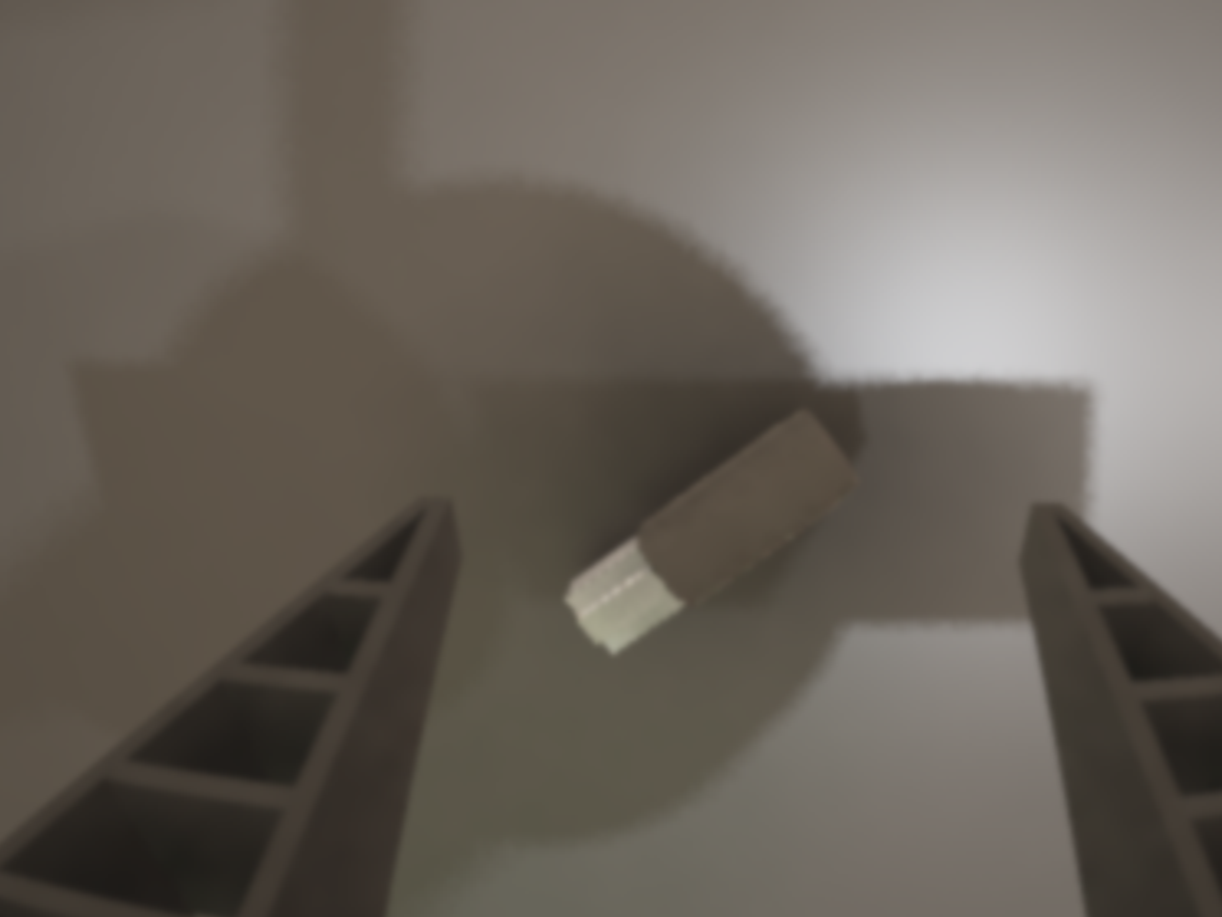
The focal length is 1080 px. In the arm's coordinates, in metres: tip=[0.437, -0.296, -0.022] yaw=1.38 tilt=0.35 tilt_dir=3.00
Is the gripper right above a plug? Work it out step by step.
Plug: at (714, 530)
Where the gripper would land: (744, 476)
Offset right in the picture ≈ -0.005 m
Offset up in the picture ≈ -0.008 m
Picture right, in the arm's axes = (cos(yaw), sin(yaw)) = (cos(1.38), sin(1.38)) = (0.190, 0.982)
Picture up, in the arm's axes = (-sin(yaw), cos(yaw)) = (-0.982, 0.190)
Move = offset right × picture right + offset up × picture up = -0.005 × (0.190, 0.982) + (-0.008) × (-0.982, 0.190) = (0.007, -0.006) m
Goal = tip + move = (0.437, -0.296) + (0.007, -0.006) = (0.444, -0.302) m
Distance to move = √(0.007² + (-0.006)²) = 0.009 m
Lined up (within 0.02 m)? 0.009 < 0.02, so yes
